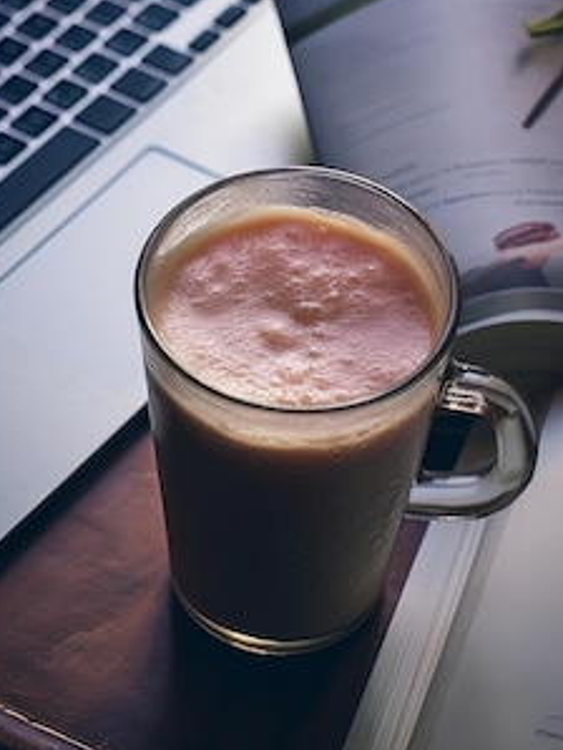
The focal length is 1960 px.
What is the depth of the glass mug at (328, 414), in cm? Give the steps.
Opposite edges: (316, 168), (316, 650)
True size ≈ 17.2 cm
Apparent size = 650 − 168 = 482 px
Distance from the camera = focal length × true size / apparent size = 1960 × 17.2 / 482 = 69.9 cm
